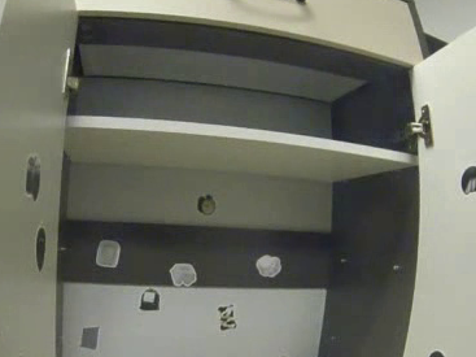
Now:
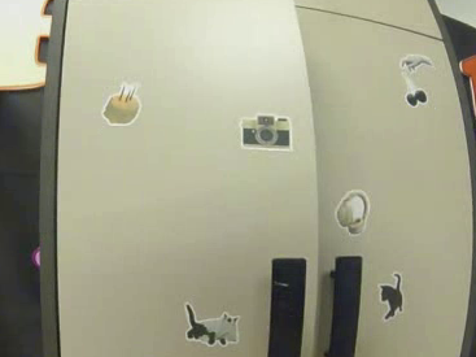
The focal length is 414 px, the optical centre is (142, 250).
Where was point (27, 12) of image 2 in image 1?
hidden
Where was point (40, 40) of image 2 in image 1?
hidden
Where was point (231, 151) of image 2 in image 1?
moved
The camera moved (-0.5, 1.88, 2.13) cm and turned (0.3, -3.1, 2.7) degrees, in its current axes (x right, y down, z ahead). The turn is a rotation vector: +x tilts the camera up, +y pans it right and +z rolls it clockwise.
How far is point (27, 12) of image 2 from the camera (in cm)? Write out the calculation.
Same point in image 1: hidden, so can't triangulate
Depth by eye ≈ 68.1 cm
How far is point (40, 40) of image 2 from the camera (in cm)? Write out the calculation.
Same point in image 1: hidden, so can't triangulate
Depth by eye ≈ 69.0 cm
